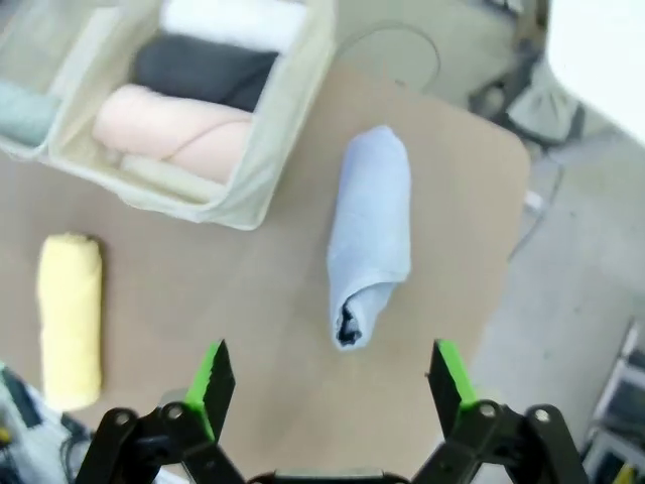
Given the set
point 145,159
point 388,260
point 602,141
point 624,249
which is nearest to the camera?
point 388,260

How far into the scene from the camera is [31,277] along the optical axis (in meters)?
0.431

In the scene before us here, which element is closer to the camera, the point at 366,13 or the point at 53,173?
the point at 53,173

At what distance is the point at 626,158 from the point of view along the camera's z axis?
1319 millimetres

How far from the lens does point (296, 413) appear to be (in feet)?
1.370

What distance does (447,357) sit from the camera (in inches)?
4.75

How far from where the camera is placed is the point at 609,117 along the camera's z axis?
0.429 metres

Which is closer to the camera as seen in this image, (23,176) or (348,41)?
(23,176)

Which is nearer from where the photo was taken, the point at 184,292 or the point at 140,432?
the point at 140,432

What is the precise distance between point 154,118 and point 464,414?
1.282 ft

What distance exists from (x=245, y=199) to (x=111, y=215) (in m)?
0.234

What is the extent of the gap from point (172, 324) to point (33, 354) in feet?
0.910

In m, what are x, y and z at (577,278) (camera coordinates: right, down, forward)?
(1.098, 0.125, 1.311)

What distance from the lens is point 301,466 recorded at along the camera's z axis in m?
0.416

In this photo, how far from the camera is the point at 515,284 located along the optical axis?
4.325 ft

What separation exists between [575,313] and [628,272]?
392 mm

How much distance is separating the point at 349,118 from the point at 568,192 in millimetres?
1360

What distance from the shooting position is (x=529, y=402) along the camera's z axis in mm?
1312

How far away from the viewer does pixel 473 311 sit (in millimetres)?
416

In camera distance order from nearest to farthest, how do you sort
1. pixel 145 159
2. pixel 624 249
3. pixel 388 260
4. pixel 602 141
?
pixel 388 260
pixel 145 159
pixel 602 141
pixel 624 249

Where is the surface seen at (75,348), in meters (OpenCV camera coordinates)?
(-0.305, 0.121, 0.367)

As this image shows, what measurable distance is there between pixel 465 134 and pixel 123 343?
0.517 meters

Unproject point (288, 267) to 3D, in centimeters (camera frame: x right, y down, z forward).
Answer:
(-4.0, 2.1, 42.1)
